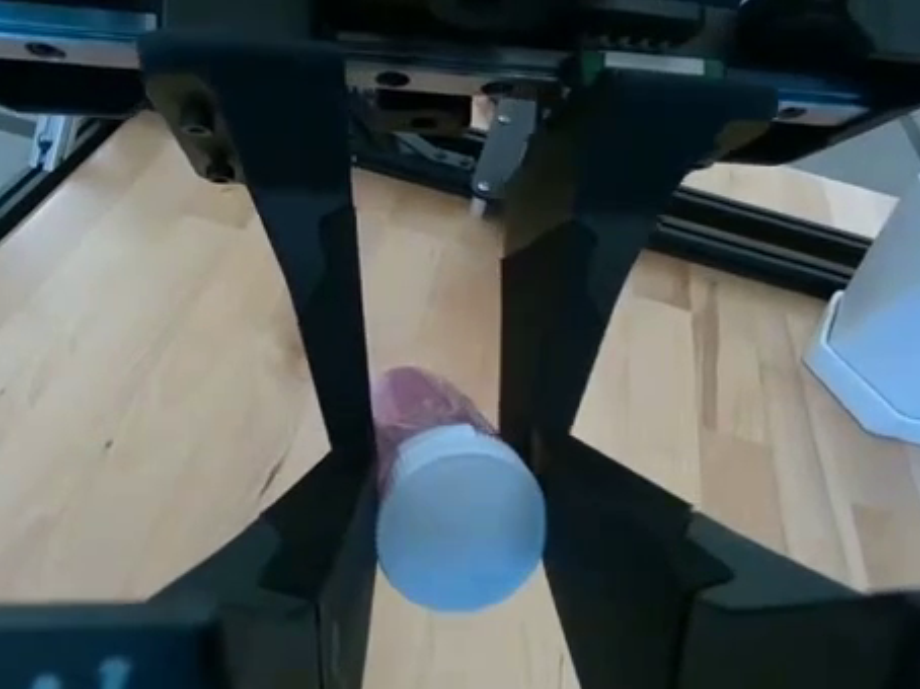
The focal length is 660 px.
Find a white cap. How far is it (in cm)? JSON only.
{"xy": [461, 511], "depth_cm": 9.5}
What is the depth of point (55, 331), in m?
0.393
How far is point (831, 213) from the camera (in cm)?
58.9
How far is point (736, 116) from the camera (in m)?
0.100
